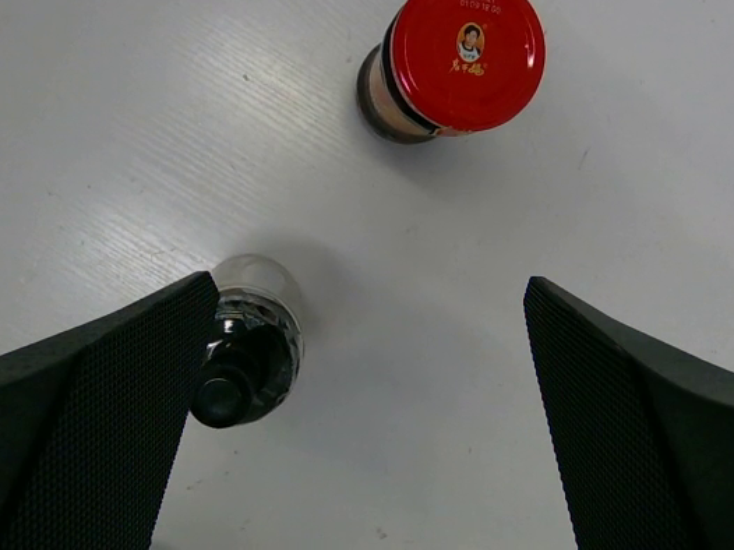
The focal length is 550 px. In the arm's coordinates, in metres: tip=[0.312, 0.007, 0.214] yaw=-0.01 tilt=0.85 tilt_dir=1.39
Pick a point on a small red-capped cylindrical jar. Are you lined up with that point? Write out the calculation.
Small red-capped cylindrical jar: pixel (454, 69)
Spot straight below the gripper: (321, 231)
Offset right in the picture ≈ 0.046 m
Offset up in the picture ≈ 0.074 m
Picture right, in the arm's axes = (cos(yaw), sin(yaw)) = (cos(-0.01), sin(-0.01)) = (1.000, -0.010)
Picture up, in the arm's axes = (-sin(yaw), cos(yaw)) = (0.010, 1.000)
Move = offset right · picture right + offset up · picture up = 0.046 · (1.000, -0.010) + 0.074 · (0.010, 1.000) = (0.047, 0.074) m
New position = tip + move = (0.312, 0.007) + (0.047, 0.074) = (0.359, 0.081) m
Length of the move = √(0.047² + 0.074²) = 0.088 m
Lined up (within 0.02 m)? 0.088 ≥ 0.02, so no
